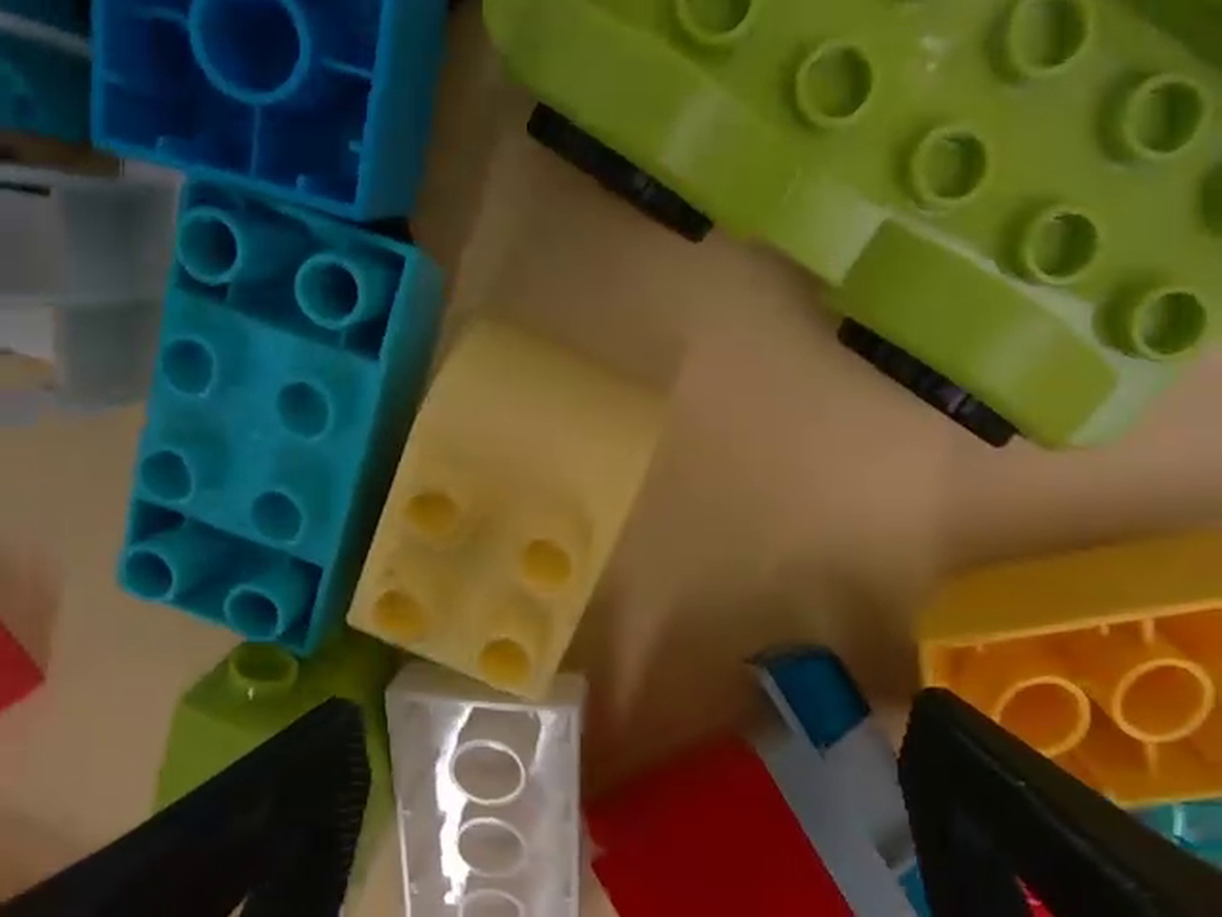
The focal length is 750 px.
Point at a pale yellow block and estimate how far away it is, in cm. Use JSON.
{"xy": [518, 480], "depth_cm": 10.5}
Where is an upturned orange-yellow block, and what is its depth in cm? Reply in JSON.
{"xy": [1089, 669], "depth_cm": 11.0}
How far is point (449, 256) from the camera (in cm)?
11.7
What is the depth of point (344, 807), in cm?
7.9
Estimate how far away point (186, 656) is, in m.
0.143
